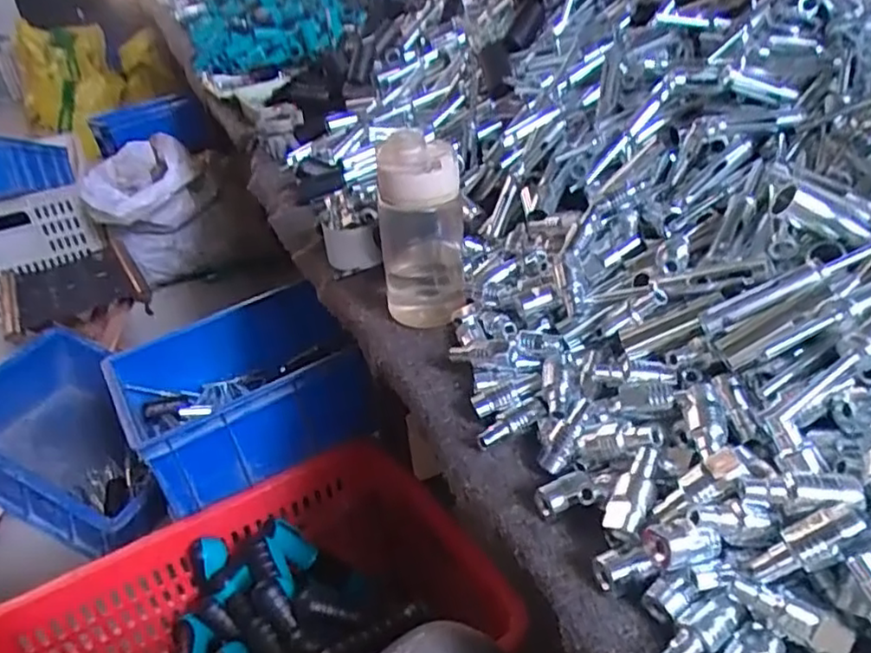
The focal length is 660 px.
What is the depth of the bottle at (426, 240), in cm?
57.5
